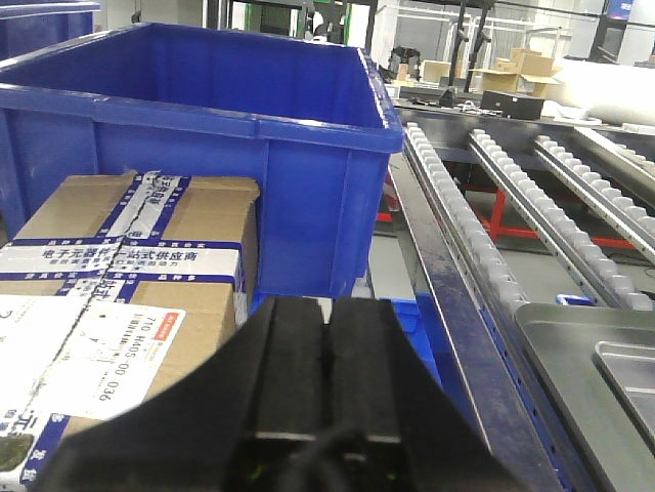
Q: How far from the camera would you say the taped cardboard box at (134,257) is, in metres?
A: Approximately 0.311 m
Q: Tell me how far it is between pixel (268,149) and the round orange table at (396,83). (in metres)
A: This image doesn't seem to have a round orange table in it.
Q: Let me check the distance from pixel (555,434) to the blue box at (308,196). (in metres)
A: Approximately 0.245 m
